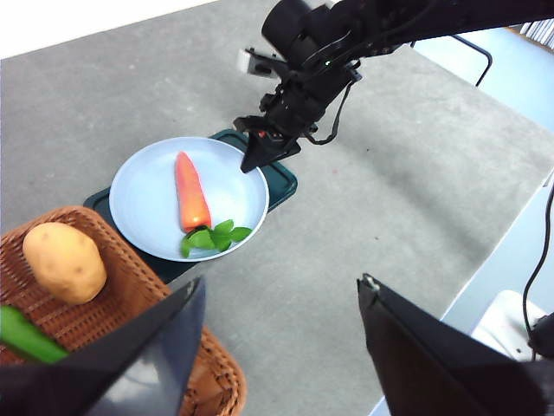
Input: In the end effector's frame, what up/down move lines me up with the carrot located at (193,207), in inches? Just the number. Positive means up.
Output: -4.1
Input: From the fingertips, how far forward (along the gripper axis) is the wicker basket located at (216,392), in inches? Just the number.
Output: 7.2
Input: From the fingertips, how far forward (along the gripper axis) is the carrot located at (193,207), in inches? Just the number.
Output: 14.4
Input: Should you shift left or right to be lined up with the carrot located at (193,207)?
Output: left
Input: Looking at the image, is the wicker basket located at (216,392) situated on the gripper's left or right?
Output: left
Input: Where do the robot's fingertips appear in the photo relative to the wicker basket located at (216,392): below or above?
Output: above
